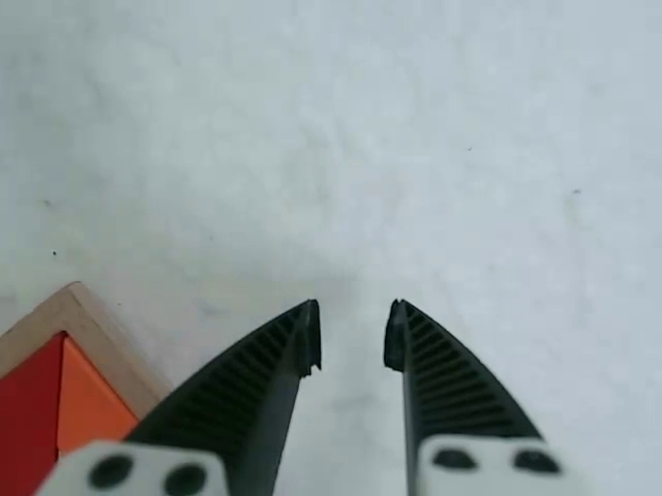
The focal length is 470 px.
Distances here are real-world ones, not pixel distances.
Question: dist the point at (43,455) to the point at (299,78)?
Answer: Just about 0.136 m.

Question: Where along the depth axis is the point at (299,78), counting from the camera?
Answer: Close to 0.132 m.

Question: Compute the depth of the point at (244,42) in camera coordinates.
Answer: It's roughly 0.130 m from the lens.

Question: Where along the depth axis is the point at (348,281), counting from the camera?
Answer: The camera is 0.142 m from the point at (348,281).

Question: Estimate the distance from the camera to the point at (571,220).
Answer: The camera is 0.140 m from the point at (571,220).

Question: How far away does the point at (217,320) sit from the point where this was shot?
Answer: I'd estimate 0.143 m.

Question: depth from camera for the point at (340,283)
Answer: I'd say 0.142 m.

